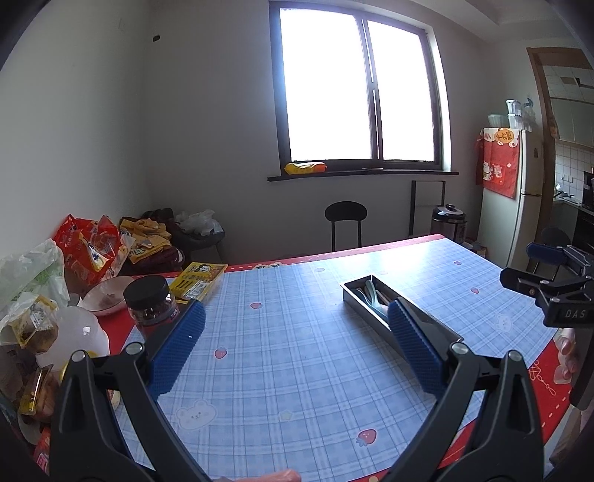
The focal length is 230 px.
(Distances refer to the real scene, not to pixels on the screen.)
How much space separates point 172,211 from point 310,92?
45.94 inches

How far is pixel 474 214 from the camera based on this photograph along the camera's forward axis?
1.698 metres

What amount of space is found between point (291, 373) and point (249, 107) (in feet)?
4.459

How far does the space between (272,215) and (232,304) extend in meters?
0.933

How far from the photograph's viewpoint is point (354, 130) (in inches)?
57.68

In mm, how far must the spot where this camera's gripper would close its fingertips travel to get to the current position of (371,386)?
274

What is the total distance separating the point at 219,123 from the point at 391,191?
4.037 ft

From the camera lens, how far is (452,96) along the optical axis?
1.334 metres

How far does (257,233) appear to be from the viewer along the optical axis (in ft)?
4.651

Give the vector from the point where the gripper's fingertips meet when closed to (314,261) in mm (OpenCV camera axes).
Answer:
(55, 38, 577)

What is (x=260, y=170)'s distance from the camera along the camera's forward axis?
131.9 centimetres

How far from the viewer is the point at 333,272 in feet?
2.095

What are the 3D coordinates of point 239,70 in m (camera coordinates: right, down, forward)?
(-0.355, -1.039, 1.103)

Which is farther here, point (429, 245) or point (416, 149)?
point (416, 149)

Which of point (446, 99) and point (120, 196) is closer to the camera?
point (120, 196)

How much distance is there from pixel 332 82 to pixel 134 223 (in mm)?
1498

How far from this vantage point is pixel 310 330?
42.5 centimetres

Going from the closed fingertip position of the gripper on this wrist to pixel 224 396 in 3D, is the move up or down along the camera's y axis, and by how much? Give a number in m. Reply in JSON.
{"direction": "down", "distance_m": 0.213}

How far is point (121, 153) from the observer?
34.05 inches

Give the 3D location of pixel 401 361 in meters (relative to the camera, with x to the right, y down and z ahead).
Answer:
(0.178, 0.212, 0.321)

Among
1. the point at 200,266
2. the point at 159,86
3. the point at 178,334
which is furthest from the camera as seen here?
the point at 159,86

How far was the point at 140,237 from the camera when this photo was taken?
0.863 m

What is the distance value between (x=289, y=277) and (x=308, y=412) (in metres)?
0.397

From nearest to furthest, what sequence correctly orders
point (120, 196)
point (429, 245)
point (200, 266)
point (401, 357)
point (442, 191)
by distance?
point (401, 357) < point (200, 266) < point (429, 245) < point (120, 196) < point (442, 191)

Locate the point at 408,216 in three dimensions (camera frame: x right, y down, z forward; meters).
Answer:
(0.850, -0.164, 1.602)

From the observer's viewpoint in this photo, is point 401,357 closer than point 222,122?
Yes

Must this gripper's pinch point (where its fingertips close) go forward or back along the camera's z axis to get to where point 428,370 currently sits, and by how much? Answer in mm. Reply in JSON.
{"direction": "back", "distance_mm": 67}
